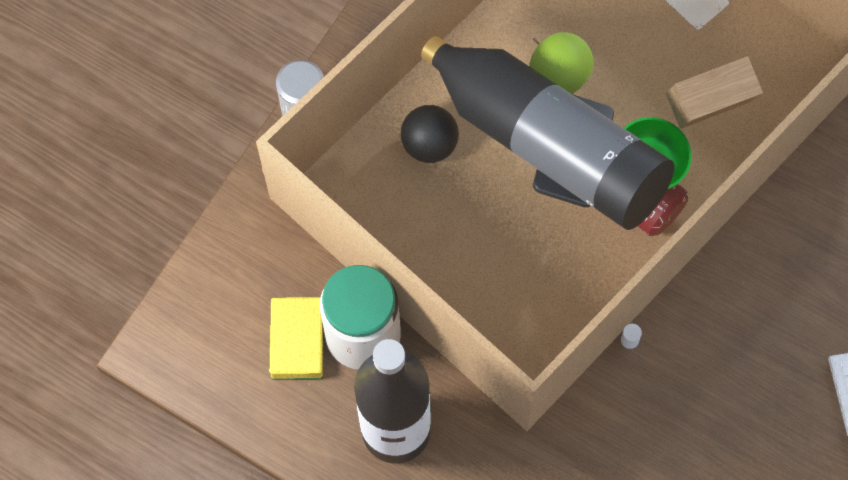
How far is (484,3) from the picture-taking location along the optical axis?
2.242m

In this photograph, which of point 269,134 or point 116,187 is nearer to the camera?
point 269,134

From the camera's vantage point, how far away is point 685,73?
2.209 m

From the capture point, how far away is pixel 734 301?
6.951 ft

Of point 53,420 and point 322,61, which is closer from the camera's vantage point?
point 322,61

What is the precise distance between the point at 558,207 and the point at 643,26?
0.825 feet

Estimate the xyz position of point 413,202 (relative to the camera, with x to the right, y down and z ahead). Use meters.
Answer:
(-0.012, -0.043, 2.158)

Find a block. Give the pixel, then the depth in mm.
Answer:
(714, 92), 2032 mm

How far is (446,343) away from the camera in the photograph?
80.46 inches

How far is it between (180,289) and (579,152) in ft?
1.592

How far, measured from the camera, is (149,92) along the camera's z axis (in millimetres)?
2974

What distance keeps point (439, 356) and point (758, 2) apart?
577 millimetres

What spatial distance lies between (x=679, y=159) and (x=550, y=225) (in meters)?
0.167

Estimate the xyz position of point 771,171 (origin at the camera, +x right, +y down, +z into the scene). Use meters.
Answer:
(0.397, -0.078, 2.152)

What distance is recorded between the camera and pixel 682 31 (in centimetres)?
222.7

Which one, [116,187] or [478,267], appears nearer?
[478,267]

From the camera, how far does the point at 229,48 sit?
2.998 meters

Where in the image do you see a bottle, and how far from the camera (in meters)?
(393, 403), 1.862 meters

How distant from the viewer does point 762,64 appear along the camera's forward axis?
7.257 ft
